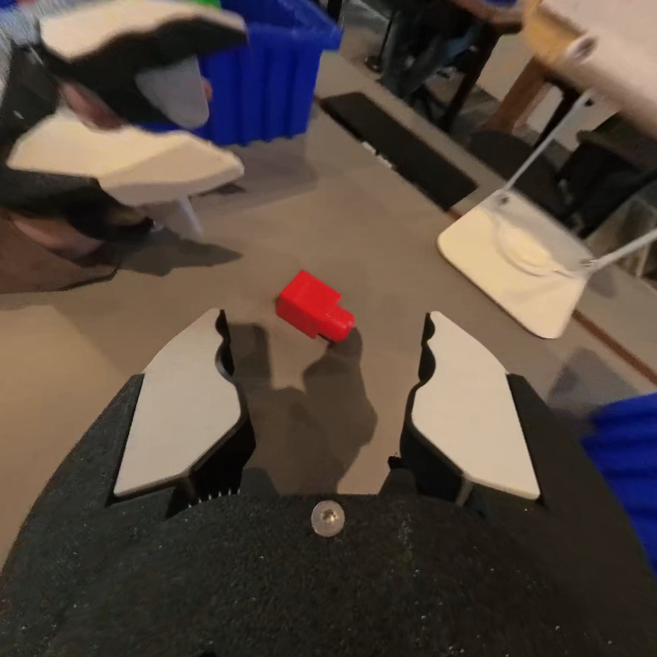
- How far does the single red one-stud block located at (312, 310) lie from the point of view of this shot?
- Around 20.2 centimetres.
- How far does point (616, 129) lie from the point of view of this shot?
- Around 111.0 centimetres.
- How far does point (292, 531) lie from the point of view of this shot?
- Around 4.7 centimetres.
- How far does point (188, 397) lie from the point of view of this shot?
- Around 7.7 centimetres.
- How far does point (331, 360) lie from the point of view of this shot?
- Around 22.1 centimetres.
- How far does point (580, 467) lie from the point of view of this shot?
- Around 6.0 centimetres.
